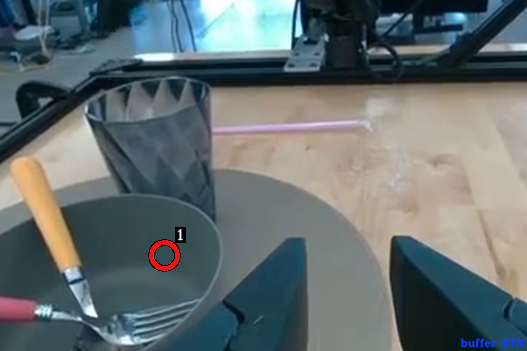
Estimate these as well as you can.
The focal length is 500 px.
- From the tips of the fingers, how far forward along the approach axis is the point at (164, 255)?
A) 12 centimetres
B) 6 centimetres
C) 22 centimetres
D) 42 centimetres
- C
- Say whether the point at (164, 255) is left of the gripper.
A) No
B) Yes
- B
